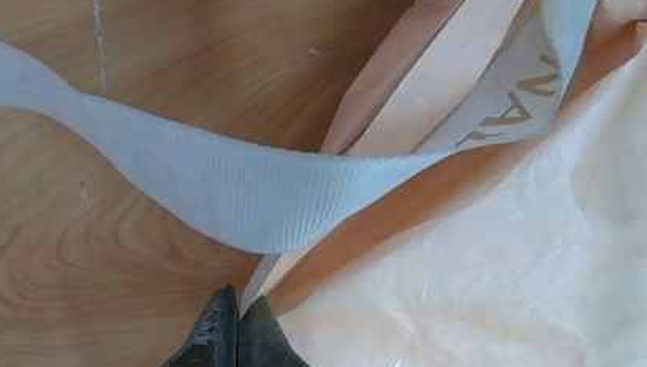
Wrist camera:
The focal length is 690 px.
**Question:** Say whether point (244, 60) is located less than 10 cm from the camera that shot this.
**Answer:** no

**Question:** Quick one: point (363, 46) or point (306, 173), which is farther out from the camera?
**Answer:** point (363, 46)

**Question:** Find the distance between point (326, 46) and the camera.
**Answer:** about 17.7 cm

